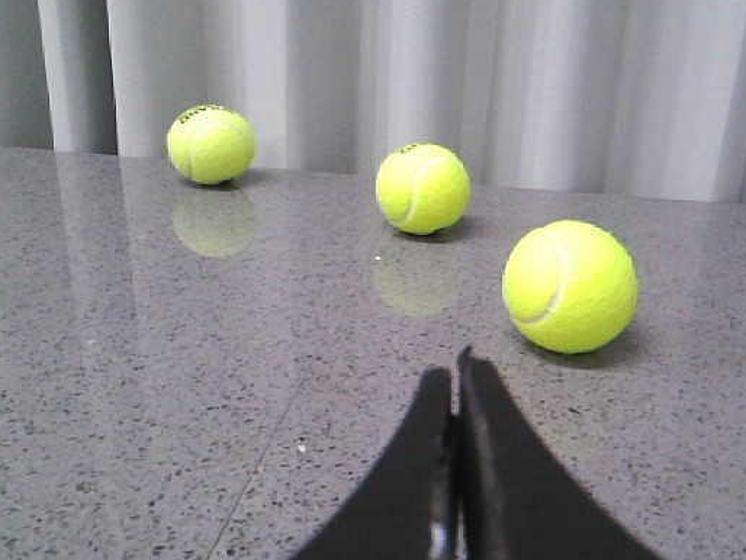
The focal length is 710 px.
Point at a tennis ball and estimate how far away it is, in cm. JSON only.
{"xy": [569, 274], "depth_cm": 33.7}
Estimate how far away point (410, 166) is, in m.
0.493
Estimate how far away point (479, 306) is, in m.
0.410
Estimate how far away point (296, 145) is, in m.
0.668
